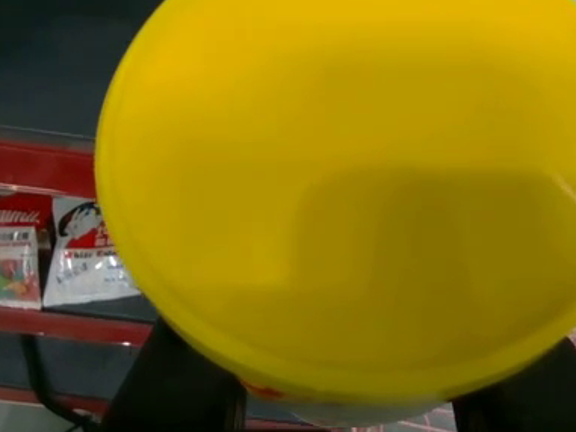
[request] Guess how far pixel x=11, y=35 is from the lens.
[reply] 42.0 cm.
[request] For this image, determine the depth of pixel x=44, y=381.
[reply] 105.4 cm.
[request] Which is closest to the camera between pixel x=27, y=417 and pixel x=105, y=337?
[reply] Pixel x=105, y=337.
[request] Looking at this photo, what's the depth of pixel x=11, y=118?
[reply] 37.3 cm.
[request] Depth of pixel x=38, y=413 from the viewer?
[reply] 106.5 cm.
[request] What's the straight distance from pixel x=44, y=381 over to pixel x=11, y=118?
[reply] 85.9 cm.
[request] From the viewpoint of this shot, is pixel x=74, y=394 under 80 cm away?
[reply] Nope.
